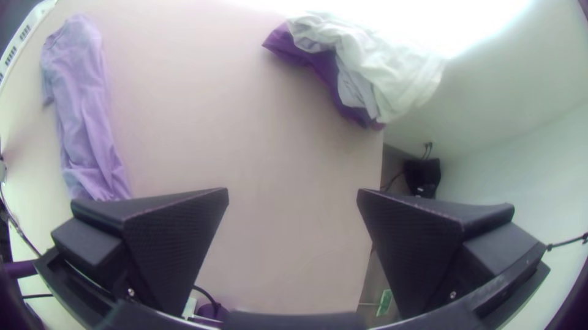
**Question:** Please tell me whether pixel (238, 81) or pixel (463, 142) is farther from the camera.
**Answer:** It's pixel (463, 142).

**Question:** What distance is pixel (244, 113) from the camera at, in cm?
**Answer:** Roughly 34.6 cm.

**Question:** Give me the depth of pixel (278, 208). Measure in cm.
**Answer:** Approximately 31.7 cm.

